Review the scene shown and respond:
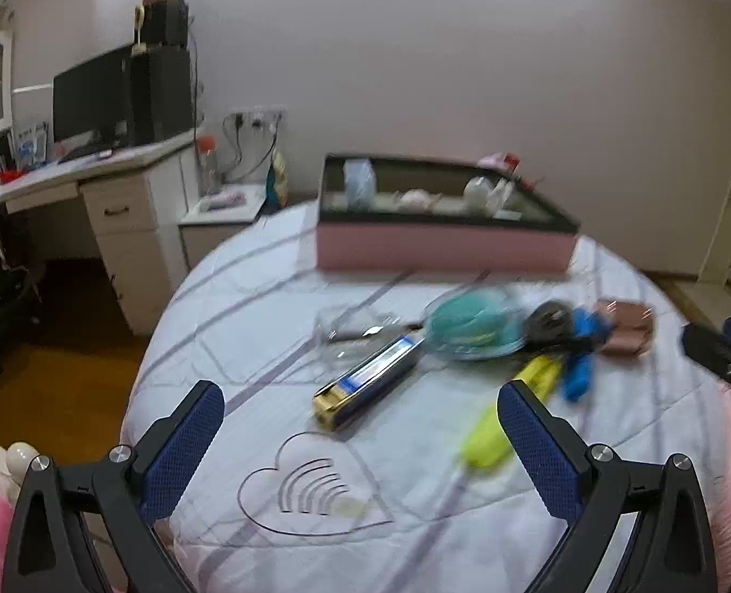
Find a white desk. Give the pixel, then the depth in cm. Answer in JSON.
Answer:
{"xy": [113, 191], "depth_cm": 79.1}

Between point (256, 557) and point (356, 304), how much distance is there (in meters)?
0.19

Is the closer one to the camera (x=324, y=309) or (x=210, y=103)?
(x=324, y=309)

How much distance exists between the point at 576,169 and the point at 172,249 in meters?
1.90

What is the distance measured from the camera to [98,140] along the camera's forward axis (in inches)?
40.43

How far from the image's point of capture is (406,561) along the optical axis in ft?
0.35

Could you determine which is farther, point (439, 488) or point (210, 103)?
point (210, 103)

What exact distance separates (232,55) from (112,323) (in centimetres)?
129.0

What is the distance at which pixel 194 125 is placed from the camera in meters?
1.12

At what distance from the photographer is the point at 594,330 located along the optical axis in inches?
8.50

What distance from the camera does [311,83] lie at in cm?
113.2

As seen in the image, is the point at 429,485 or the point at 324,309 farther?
the point at 324,309

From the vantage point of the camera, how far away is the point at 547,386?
18.2 cm

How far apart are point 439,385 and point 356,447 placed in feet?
0.22

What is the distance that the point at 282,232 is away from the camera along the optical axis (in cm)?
36.0

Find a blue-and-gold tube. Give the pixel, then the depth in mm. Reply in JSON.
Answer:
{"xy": [368, 380], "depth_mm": 179}

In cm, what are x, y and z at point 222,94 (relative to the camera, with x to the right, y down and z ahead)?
(-60.0, -84.8, 111.1)

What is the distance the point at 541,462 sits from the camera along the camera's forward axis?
75 mm

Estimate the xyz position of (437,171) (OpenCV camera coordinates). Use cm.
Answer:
(11.2, -19.1, 47.7)
